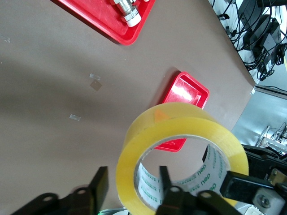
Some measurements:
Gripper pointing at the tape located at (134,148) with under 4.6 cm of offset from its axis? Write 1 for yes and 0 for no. 1
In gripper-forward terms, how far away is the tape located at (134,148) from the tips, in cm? 0.8
